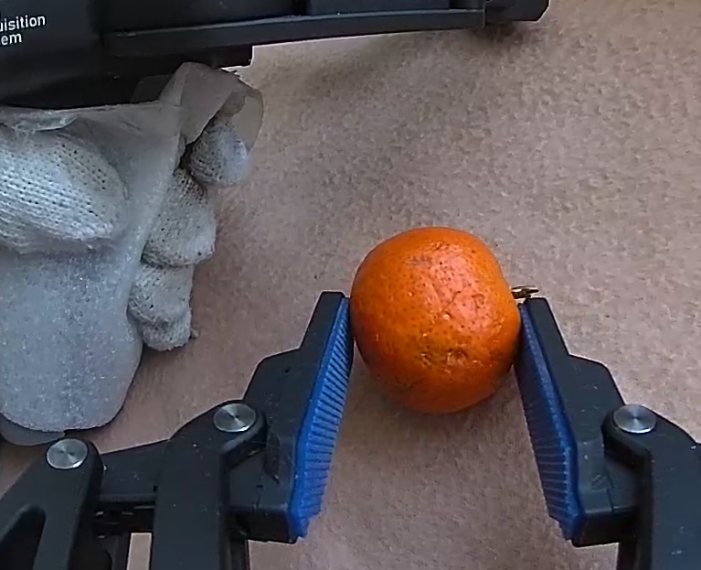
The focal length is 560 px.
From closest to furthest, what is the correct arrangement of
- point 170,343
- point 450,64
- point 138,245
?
point 138,245, point 170,343, point 450,64

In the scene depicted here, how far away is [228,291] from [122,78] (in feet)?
0.28

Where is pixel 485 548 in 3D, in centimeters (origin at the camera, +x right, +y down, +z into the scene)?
(2.8, 6.0, 11.5)

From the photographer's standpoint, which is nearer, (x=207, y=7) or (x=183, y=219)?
(x=207, y=7)

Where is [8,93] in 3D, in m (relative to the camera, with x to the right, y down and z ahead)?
(-0.070, -0.033, 0.093)

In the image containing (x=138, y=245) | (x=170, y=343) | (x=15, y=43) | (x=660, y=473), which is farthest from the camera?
(x=170, y=343)

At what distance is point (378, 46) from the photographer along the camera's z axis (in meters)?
0.21

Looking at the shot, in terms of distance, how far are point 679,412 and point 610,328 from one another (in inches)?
1.09

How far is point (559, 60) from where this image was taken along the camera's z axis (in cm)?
16.9

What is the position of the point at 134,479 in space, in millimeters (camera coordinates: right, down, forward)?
(-32, 30, 76)

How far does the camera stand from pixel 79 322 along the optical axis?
14.1 cm

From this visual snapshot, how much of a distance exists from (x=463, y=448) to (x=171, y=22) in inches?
4.32

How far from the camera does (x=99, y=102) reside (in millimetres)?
109

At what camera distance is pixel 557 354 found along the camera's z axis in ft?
0.31

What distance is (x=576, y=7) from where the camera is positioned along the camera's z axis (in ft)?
0.58

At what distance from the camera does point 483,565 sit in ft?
0.37

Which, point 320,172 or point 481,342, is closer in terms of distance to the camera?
point 481,342

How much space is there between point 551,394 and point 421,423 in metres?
0.05

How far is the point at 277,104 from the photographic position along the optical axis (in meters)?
0.22

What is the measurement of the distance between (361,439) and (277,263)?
0.214 feet

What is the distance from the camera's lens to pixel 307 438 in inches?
3.23

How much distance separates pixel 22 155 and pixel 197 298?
0.280ft

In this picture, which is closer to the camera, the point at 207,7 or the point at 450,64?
the point at 207,7
